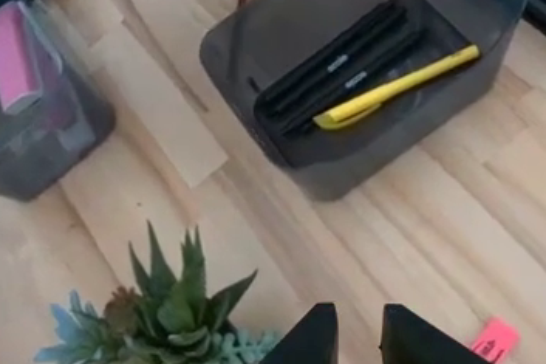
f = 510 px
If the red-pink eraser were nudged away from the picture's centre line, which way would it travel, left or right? right
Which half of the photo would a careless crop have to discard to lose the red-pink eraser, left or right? right
